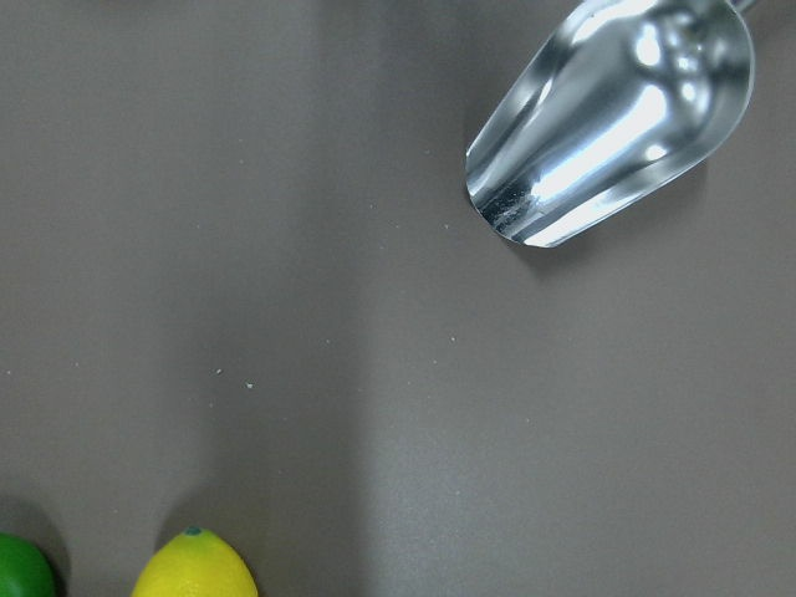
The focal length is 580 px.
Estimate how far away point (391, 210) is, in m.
0.327
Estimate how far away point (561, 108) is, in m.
0.298
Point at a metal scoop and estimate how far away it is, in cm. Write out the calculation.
Position in the image: (637, 87)
Edges: (548, 38), (682, 172)
Apparent size = sqrt((682 - 548)^2 + (172 - 38)^2) = 190 px
Physical size: about 9.7 cm
Distance from the camera = focal length * physical size / apparent size = 580 * 9.7 / 190 = 29.6 cm
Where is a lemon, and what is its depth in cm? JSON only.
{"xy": [194, 565], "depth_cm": 29.0}
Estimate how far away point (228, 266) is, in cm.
33.1
